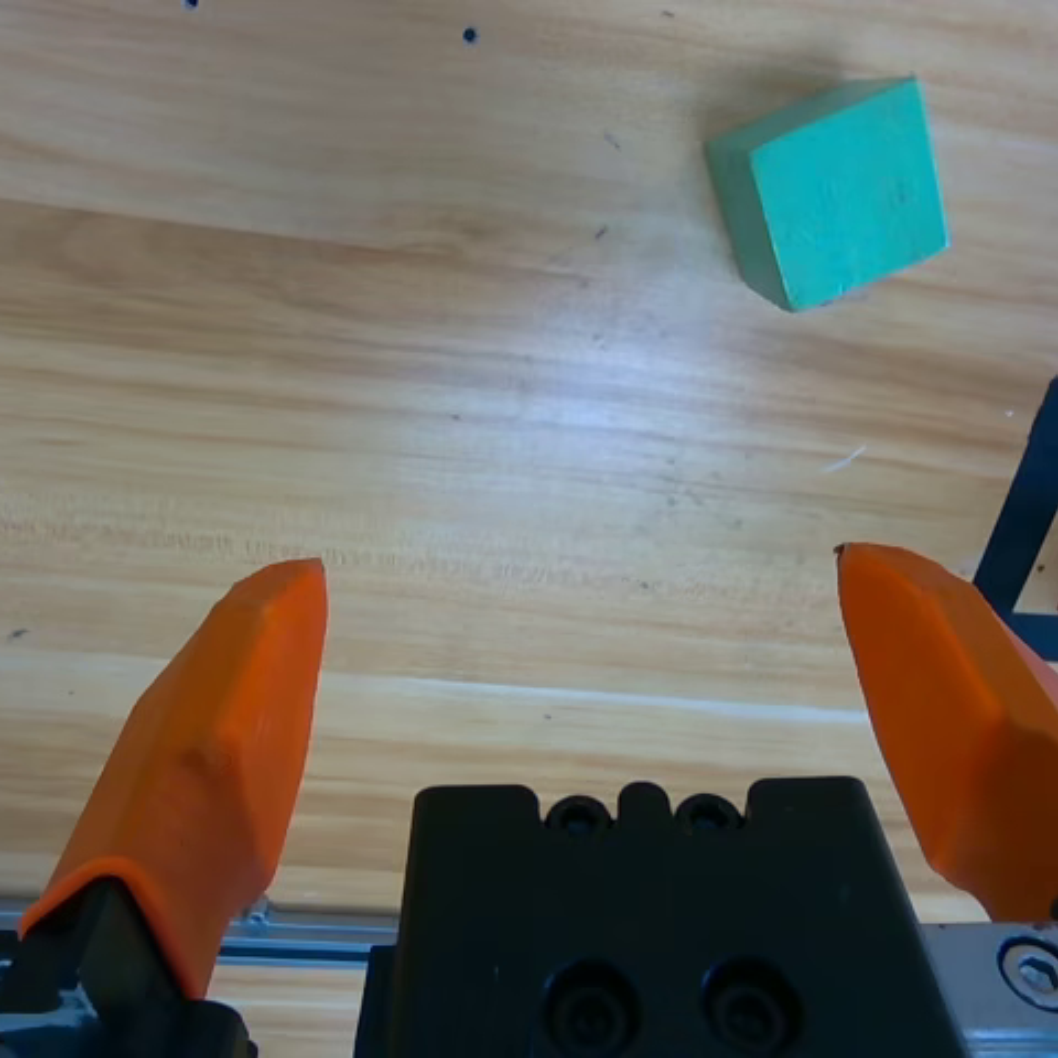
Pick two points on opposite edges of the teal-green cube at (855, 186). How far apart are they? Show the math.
Physical span ≈ 5.3 cm
Endpoints: (727, 233), (936, 157)
Span in pixels = √((936 - 727)² + (233 - 157)²) = 222 px
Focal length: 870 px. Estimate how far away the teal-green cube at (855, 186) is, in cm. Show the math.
Depth = focal length · physical span / span in pixels = 870 · 5.3 / 222 = 20.8 cm
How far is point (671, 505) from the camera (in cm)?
27.5
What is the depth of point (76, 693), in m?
0.288
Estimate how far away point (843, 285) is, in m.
0.208
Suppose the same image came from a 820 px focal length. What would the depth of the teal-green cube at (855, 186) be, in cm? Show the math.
Depth = focal length · physical span / span in pixels = 820 · 5.3 / 222 = 19.6 cm
